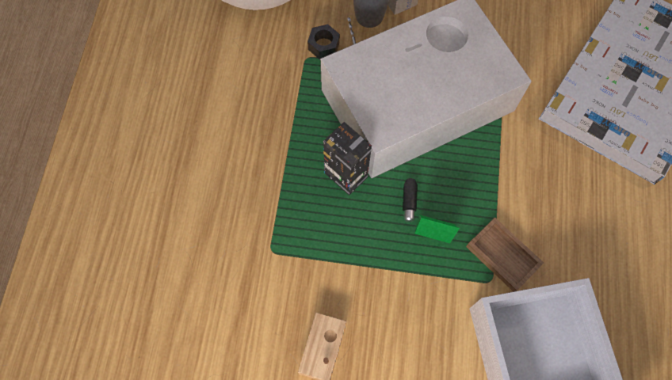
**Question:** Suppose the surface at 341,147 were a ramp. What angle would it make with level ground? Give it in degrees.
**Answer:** 0 deg

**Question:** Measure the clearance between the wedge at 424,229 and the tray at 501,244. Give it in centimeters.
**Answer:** 2.0 centimeters

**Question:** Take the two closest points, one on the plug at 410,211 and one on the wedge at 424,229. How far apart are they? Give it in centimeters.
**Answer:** 0.5 centimeters

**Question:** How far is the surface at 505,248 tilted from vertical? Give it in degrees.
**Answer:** 90 deg

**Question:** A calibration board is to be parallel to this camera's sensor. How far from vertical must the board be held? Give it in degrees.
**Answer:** 69 deg

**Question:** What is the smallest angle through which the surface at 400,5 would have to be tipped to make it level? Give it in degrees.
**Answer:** 90 deg

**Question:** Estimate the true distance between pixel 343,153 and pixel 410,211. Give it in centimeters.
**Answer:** 12.3 centimeters

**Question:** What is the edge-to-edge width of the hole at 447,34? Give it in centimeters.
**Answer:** 5.2 centimeters

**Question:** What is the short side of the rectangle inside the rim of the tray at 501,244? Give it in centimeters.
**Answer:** 3.8 centimeters

